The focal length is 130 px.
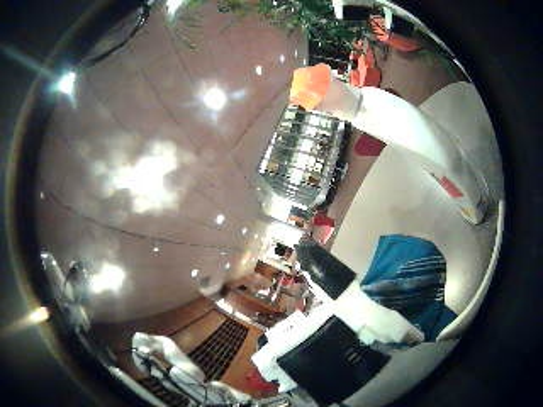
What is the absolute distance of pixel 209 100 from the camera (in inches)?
71.71

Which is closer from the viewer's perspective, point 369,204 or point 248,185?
point 369,204

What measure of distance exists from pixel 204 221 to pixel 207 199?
552 millimetres

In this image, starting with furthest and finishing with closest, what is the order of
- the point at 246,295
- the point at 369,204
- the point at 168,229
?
the point at 246,295 → the point at 168,229 → the point at 369,204

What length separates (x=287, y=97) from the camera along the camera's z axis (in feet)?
13.649

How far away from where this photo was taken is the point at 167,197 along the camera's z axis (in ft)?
6.022

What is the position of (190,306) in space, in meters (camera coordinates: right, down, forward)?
(-2.499, 3.392, 2.916)

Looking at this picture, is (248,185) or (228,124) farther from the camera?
(248,185)

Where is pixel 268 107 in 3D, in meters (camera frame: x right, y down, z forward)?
(-0.013, -2.841, 3.454)

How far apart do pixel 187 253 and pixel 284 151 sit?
458.2cm

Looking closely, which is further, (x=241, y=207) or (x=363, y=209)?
(x=241, y=207)

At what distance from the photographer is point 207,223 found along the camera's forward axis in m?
2.949

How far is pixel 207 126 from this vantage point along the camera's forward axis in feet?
6.733

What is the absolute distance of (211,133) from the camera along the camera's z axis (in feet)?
7.185

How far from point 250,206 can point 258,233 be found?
1735mm

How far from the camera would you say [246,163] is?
3578 mm

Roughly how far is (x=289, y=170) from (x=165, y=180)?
4.061 metres

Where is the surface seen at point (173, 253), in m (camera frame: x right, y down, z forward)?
(-2.034, 1.146, 2.231)

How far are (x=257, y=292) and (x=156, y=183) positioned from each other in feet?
18.074

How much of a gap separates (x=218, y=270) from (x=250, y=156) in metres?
3.911

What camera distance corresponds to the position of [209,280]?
3.656 meters

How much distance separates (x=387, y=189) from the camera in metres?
0.308

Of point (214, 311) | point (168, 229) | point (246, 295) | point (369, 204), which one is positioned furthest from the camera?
point (246, 295)
